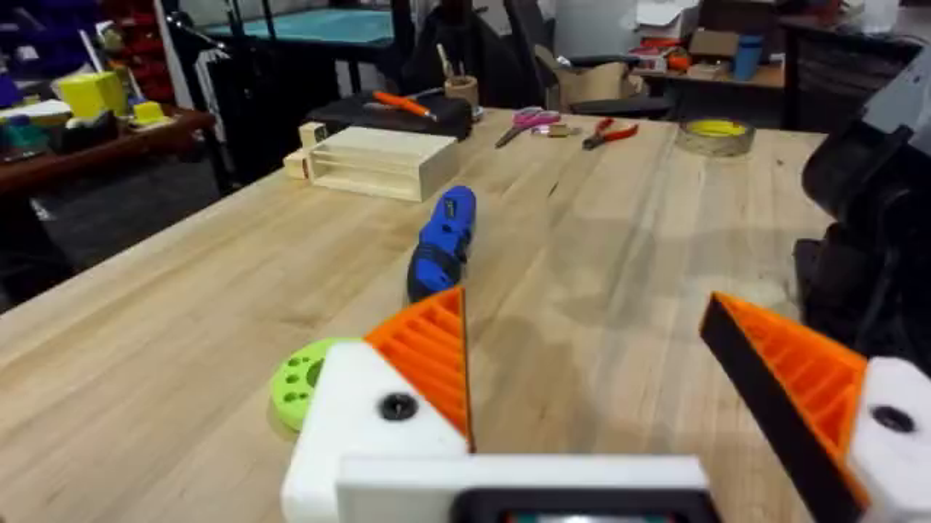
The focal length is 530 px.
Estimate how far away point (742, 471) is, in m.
0.33
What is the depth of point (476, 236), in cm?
60.7
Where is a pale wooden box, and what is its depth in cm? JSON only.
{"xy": [376, 160], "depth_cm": 71.4}
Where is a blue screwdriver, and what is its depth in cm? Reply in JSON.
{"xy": [441, 238], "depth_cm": 52.8}
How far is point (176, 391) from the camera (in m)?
0.42
